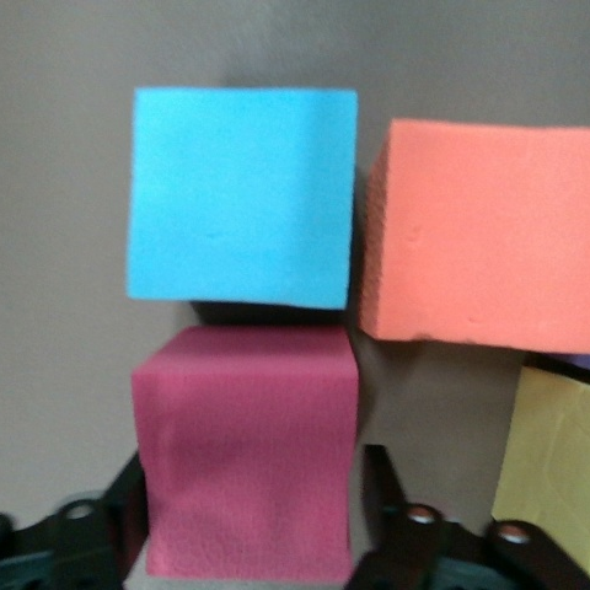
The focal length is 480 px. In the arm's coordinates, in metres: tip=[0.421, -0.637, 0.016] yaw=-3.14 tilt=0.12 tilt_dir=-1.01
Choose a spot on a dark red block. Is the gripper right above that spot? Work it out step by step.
Dark red block: at (247, 418)
Going straight down, the gripper lands at: (263, 480)
Error right in the picture ~ 0.001 m
Error up in the picture ~ 0.030 m
Picture right, in the arm's axes = (cos(yaw), sin(yaw)) = (cos(-3.14), sin(-3.14)) = (-1.000, -0.002)
Picture up, in the arm's axes = (-sin(yaw), cos(yaw)) = (0.002, -1.000)
Move = error right * picture right + error up * picture up = 0.001 * (-1.000, -0.002) + 0.030 * (0.002, -1.000) = (-0.001, -0.030) m
Goal = tip + move = (0.421, -0.637) + (-0.001, -0.030) = (0.420, -0.667) m
Distance to move = sqrt((-0.001)**2 + (-0.030)**2) = 0.030 m
Lined up (within 0.02 m)? 0.030 >= 0.02, so no
